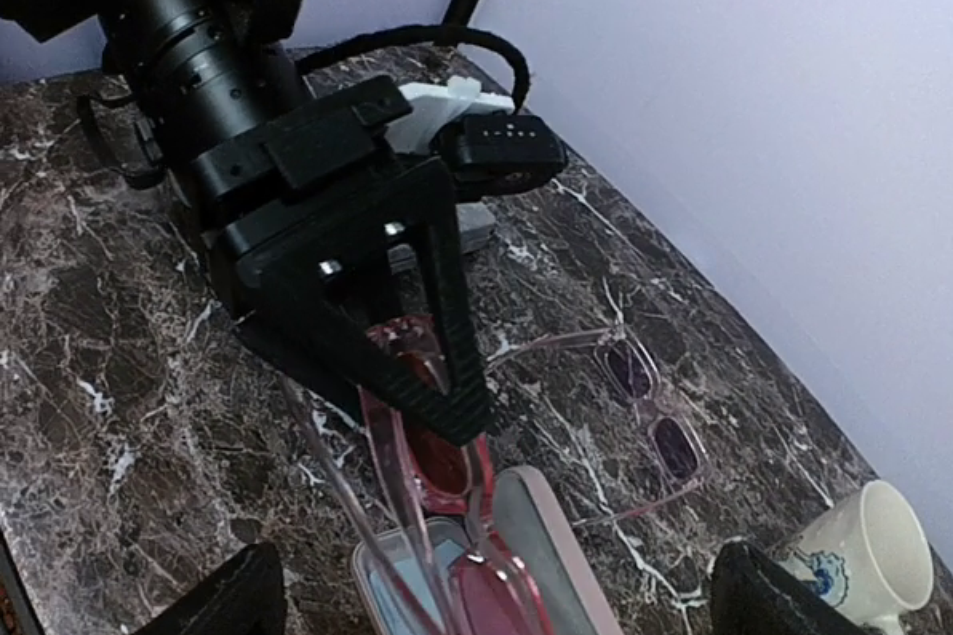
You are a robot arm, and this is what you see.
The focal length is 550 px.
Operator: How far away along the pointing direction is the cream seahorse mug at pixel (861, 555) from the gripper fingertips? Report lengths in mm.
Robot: 98
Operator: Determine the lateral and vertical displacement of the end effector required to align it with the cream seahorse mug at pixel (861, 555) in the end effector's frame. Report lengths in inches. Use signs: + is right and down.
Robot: +8.3, +6.0
